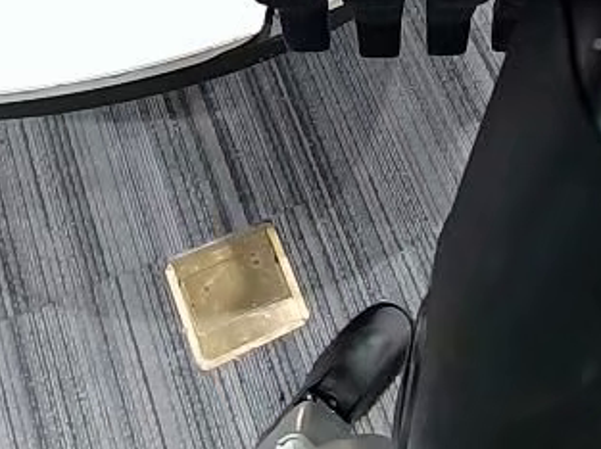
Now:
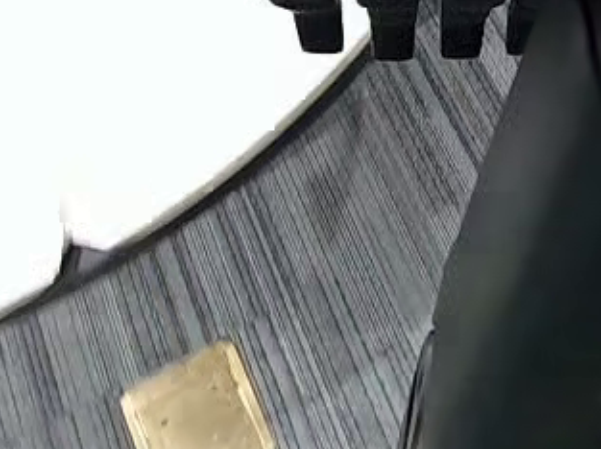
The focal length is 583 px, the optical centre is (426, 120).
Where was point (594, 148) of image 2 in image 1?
on the gripper
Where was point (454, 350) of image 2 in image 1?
on the gripper
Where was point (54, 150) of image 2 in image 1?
out of view
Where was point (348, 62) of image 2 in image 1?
out of view
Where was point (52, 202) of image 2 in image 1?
out of view
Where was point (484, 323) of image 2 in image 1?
on the gripper
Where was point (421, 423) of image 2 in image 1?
on the gripper
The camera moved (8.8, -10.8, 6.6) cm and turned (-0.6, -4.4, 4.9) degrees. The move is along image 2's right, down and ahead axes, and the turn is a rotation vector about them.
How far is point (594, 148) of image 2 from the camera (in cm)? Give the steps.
Match in image 1: it moves with the camera, so can't triangulate
Depth by eye: about 5.3 cm
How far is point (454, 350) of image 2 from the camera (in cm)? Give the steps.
Match in image 1: it moves with the camera, so can't triangulate
Depth by eye: about 7.5 cm
